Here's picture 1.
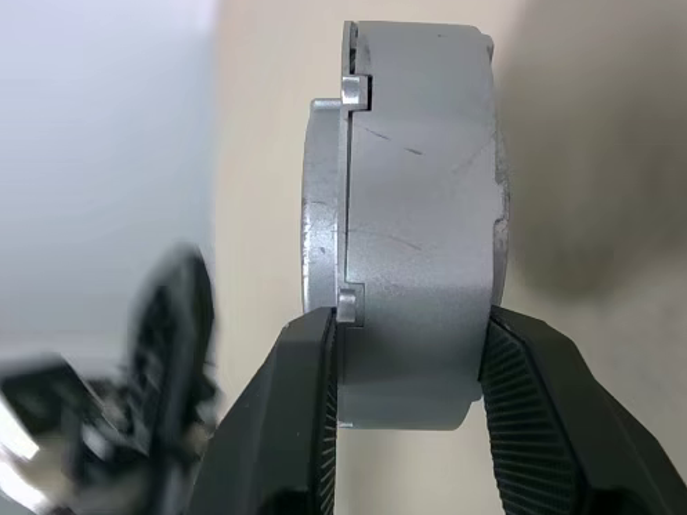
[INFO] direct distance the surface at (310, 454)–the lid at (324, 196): 4.8 centimetres
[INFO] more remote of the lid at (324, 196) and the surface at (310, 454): the lid at (324, 196)
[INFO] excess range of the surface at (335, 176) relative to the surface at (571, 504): 3.5 centimetres
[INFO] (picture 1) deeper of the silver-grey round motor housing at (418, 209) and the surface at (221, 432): the silver-grey round motor housing at (418, 209)
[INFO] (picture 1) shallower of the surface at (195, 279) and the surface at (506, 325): the surface at (506, 325)
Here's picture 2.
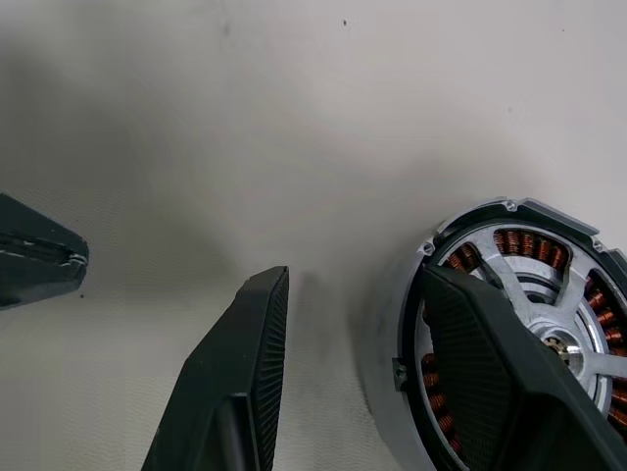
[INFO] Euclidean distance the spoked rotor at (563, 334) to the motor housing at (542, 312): 0.8 centimetres
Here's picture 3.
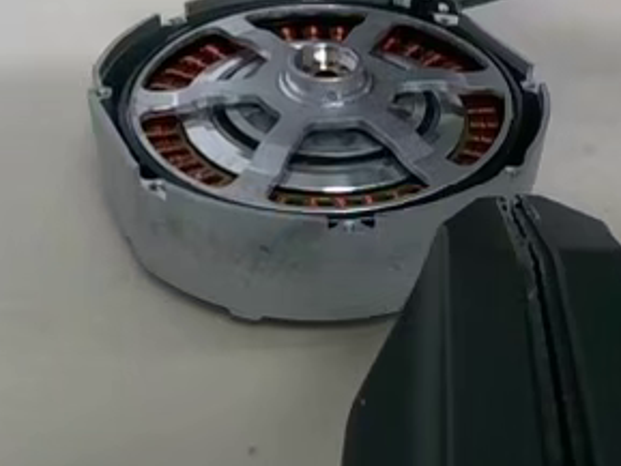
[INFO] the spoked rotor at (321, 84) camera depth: 16.9 centimetres
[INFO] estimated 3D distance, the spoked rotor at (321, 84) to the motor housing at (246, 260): 4.0 centimetres
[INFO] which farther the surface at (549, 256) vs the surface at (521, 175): the surface at (521, 175)
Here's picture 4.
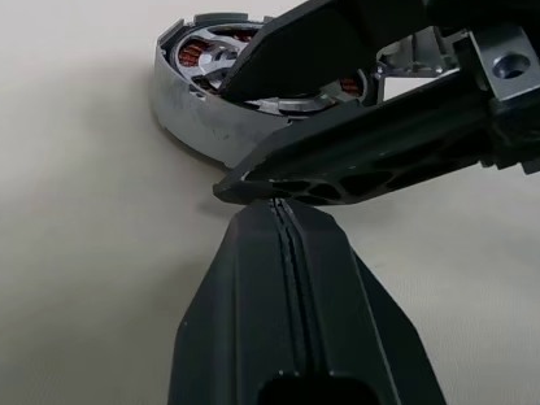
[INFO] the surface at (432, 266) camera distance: 16.4 centimetres
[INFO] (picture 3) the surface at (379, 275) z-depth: 15.4 centimetres
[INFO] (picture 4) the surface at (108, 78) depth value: 20.7 centimetres
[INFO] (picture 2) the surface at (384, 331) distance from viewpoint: 12.0 centimetres
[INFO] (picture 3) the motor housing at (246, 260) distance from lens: 15.4 centimetres
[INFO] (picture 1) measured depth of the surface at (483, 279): 8.7 centimetres
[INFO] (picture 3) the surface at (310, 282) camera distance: 15.4 centimetres
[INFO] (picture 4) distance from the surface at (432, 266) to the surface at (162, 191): 8.8 centimetres
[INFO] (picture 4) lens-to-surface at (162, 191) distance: 16.4 centimetres
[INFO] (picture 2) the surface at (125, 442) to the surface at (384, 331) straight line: 7.7 centimetres
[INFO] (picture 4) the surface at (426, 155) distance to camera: 11.5 centimetres
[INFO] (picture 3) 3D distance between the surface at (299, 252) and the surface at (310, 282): 0.7 centimetres
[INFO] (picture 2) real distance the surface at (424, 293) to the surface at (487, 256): 2.7 centimetres
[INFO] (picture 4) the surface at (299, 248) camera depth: 7.3 centimetres
